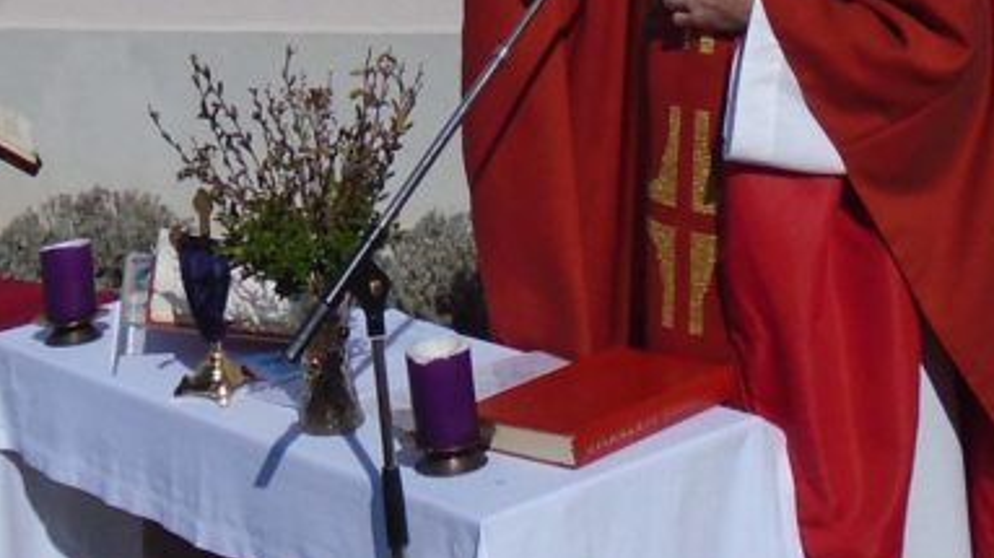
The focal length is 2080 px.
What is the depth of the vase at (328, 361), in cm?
300.4
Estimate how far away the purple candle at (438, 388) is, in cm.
275.8
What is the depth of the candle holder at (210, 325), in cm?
326.8
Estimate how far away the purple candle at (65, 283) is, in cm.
364.1
